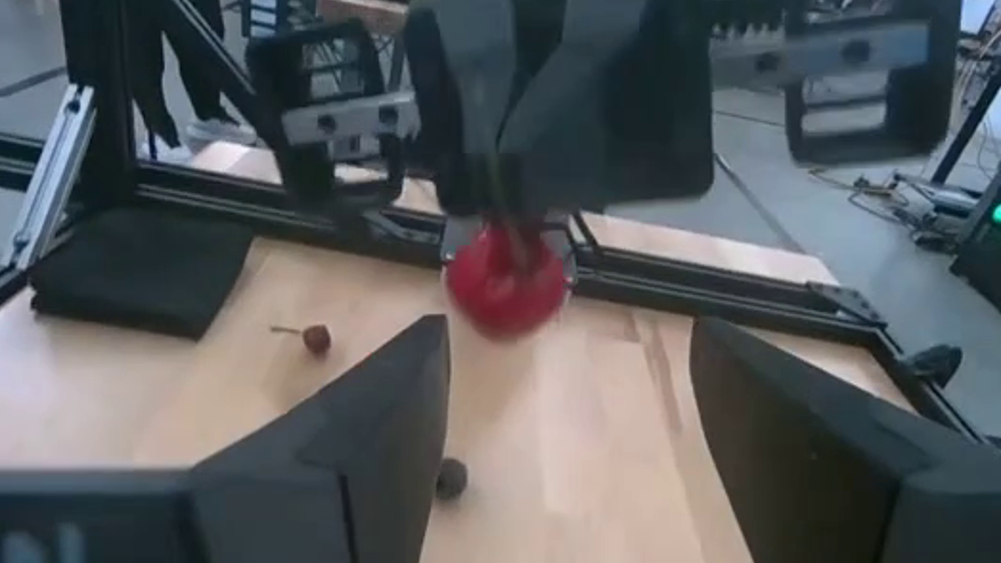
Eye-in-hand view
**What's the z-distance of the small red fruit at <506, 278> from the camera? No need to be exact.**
12 cm

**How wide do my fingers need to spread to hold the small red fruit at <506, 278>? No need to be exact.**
2 cm

